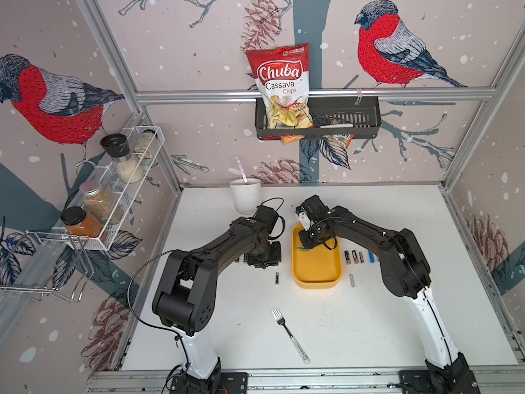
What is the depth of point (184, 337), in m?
0.532
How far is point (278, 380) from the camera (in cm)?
76.9
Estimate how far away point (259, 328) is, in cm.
85.5
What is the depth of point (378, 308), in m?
0.889
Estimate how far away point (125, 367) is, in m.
0.792
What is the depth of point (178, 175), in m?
1.240
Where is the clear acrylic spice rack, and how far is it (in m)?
(126, 159), 0.771 m
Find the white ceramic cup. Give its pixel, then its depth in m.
(246, 196), 1.082 m
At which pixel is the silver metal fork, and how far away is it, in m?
(278, 317), 0.869 m
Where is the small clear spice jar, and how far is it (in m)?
(146, 139), 0.884 m
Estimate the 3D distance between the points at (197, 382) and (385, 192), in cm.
95.4
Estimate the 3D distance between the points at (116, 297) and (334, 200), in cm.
83.9
